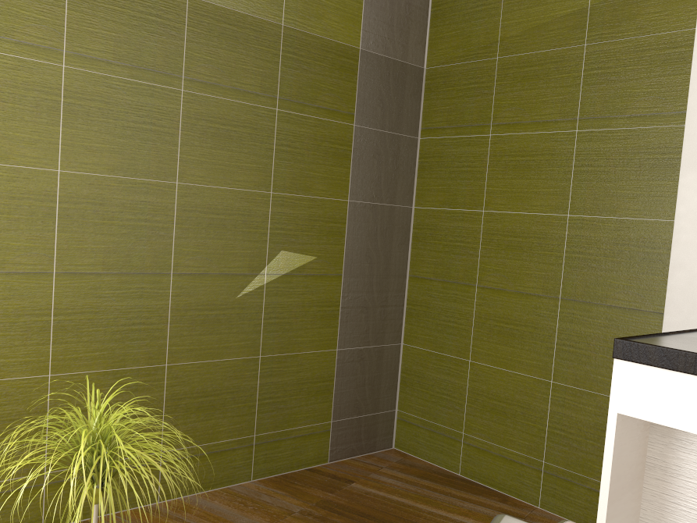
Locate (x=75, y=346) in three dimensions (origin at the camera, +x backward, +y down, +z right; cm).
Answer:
(-291, 36, -115)

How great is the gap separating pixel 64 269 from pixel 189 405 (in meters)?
0.89

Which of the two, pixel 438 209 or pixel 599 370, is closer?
pixel 599 370

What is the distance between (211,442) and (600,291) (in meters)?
2.02

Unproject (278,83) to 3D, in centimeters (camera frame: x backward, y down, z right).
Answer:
(-346, -88, -35)

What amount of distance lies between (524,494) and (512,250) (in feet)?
4.19

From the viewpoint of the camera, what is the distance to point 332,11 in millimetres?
3644

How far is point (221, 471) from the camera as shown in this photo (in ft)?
11.3

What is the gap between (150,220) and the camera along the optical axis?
308 cm

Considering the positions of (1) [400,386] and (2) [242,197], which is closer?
(2) [242,197]

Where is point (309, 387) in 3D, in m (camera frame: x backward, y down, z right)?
(-3.79, 0.69, -0.21)

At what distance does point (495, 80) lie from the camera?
12.4 ft

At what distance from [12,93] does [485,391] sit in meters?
2.68

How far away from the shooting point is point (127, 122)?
2.97m

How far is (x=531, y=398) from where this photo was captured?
3560mm

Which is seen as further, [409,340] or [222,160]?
[409,340]

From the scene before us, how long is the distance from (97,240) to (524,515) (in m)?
2.40

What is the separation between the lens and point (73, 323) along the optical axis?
290 cm

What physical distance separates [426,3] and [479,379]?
7.25ft

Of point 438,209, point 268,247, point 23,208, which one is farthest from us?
point 438,209

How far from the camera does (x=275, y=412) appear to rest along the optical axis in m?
3.65

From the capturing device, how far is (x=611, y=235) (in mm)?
3252

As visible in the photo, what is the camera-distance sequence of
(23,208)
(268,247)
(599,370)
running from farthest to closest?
(268,247)
(599,370)
(23,208)
